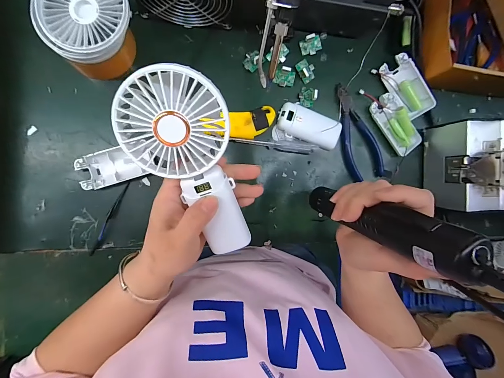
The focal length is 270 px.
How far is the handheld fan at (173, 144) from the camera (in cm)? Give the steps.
Edge pixels: (117, 89), (250, 240)
True span ≈ 17.7 cm
Apparent span = √((250 − 117)² + (240 − 89)²) = 201 px
Depth = focal length × true span ÷ apparent span = 270 × 17.7 ÷ 201 = 23.8 cm
